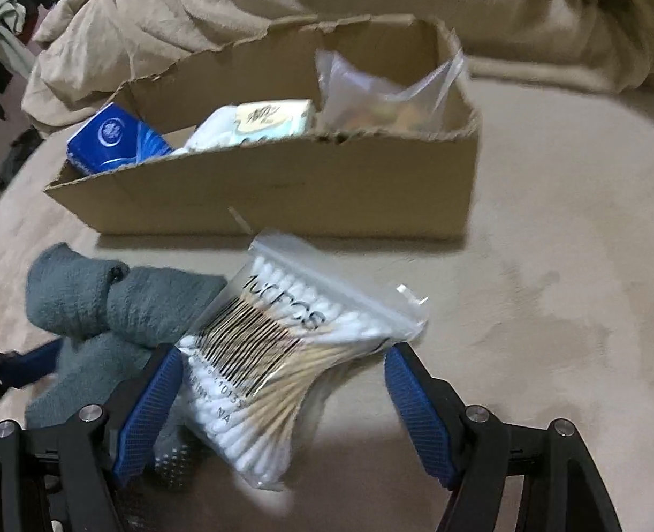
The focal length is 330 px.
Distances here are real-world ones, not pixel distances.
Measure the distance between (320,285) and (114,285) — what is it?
0.09 metres

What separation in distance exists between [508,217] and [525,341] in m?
0.07

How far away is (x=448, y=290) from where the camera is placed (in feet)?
0.46

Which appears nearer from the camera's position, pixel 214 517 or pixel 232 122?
pixel 214 517

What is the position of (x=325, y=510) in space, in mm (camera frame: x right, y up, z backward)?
(3, -95, -103)

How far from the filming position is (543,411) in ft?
0.34

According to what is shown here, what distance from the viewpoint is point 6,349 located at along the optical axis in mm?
173

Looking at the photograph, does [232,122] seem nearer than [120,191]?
No

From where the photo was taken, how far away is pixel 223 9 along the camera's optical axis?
9.38 inches

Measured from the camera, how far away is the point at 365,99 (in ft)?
0.46

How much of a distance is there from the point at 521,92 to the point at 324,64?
175 millimetres

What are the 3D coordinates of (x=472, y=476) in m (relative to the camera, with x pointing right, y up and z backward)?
(0.033, -0.045, -0.055)

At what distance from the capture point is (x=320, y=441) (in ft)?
0.39

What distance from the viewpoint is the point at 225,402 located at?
0.335ft

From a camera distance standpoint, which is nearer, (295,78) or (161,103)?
(295,78)

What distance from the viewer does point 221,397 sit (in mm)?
103

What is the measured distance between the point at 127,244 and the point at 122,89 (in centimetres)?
13.8
